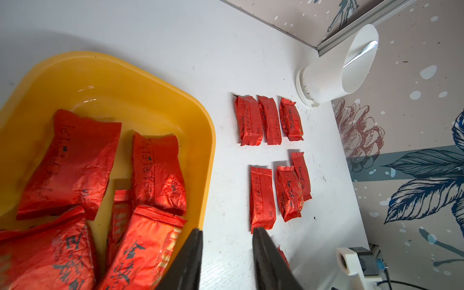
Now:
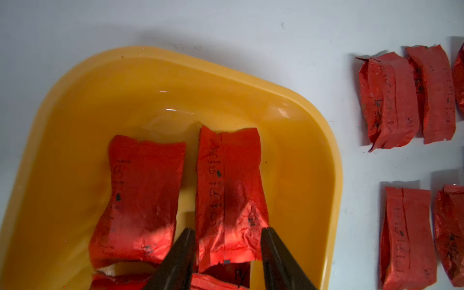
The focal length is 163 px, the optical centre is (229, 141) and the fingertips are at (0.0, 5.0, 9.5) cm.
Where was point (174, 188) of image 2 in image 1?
[110, 151]
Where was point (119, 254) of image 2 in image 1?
[55, 197]
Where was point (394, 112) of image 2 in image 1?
[250, 124]
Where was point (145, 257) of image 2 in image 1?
[81, 199]
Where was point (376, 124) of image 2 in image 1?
[242, 130]
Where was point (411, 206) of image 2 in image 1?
[263, 177]
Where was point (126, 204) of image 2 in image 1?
[69, 155]
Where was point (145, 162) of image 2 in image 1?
[86, 130]
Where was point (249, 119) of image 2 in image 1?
[167, 118]
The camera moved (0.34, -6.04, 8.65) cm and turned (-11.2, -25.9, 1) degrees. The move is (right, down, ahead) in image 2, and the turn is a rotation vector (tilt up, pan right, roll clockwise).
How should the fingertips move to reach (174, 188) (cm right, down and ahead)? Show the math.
Same point in image 1: (110, 151)
Lens distortion: small
Corrected for the turn = (110, 151) rotated by (11.2, 25.9, -1) degrees = (199, 121)
Parallax in y = 121 - 188 = -67 px
Pixels from centre = 121 - 141 = -20 px
Depth = (focal length × move down - pixels from centre × move ahead) / parallax = (163 × (-6.04) - (-20) × 8.65) / (-67) = (-984.52 - (-173)) / (-67) = -811.52 / (-67) = 12.1 cm
Right of the camera ≈ -4.1 cm
Down from the camera ≈ 3.3 cm
From the fingertips = (right, down, depth) - fingertips = (-4.1, 3.3, 12.1) - (0.0, 5.0, 9.5) = (-4.1, -1.7, 2.6) cm
Would the fingertips close on that exact spot? no
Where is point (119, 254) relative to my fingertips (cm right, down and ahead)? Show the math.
Same point in image 1: (55, 197)
Lens distortion: small
Corrected for the turn = (55, 197) rotated by (11.2, 25.9, -1) degrees = (170, 155)
Parallax in y = 155 - 254 = -99 px
Pixels from centre = 155 - 141 = 14 px
Depth = (focal length × move down - pixels from centre × move ahead) / parallax = (163 × (-6.04) - 14 × 8.65) / (-99) = (-984.52 - 121.1) / (-99) = -1105.62 / (-99) = 11.2 cm
Right of the camera ≈ -7.6 cm
Down from the camera ≈ 7.3 cm
From the fingertips = (right, down, depth) - fingertips = (-7.6, 7.3, 11.2) - (0.0, 5.0, 9.5) = (-7.6, 2.3, 1.7) cm
Would the fingertips close on that exact spot? no
